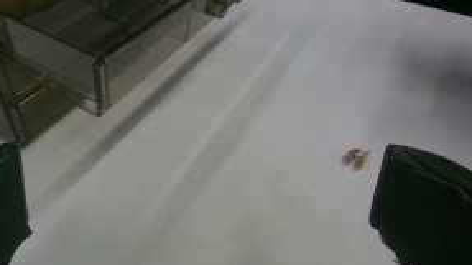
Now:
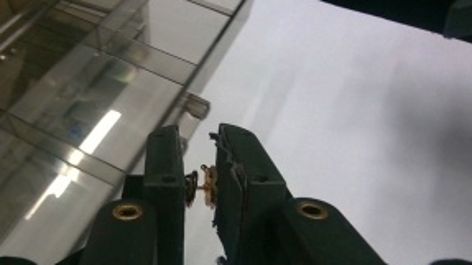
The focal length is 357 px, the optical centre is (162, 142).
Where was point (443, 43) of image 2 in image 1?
[448, 17]
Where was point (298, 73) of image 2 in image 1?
[317, 29]
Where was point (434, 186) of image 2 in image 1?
[433, 105]
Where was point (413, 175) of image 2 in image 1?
[414, 97]
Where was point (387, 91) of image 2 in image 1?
[395, 44]
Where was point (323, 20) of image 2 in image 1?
out of view
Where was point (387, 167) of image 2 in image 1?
[391, 90]
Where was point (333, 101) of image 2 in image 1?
[346, 47]
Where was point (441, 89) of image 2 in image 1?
[444, 46]
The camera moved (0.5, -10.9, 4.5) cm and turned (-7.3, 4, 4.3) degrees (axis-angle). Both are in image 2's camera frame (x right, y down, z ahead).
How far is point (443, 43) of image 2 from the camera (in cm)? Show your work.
Same point in image 1: (448, 17)
Lens distortion: small
With the camera's turn undone = (448, 17) rotated by (7.3, -4, -4.3) degrees = (412, -49)
Disparity in y = -49 − 43 = -92 px
Pixels from centre = -49 − 142 = -191 px
Depth = (focal length × move down − pixels from centre × move ahead) ÷ disparity = (357 × (-10.9) − (-191) × 4.5) ÷ (-92) = (-3891.3 − (-859.5)) ÷ (-92) = -3031.8 ÷ (-92) = 33.0 cm
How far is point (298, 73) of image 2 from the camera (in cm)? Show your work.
Same point in image 1: (317, 29)
Lens distortion: small
With the camera's turn undone = (317, 29) rotated by (7.3, -4, -4.3) degrees = (285, -30)
Disparity in y = -30 − 73 = -103 px
Pixels from centre = -30 − 142 = -172 px
Depth = (focal length × move down − pixels from centre × move ahead) ÷ disparity = (357 × (-10.9) − (-172) × 4.5) ÷ (-103) = (-3891.3 − (-774)) ÷ (-103) = -3117.3 ÷ (-103) = 30.3 cm
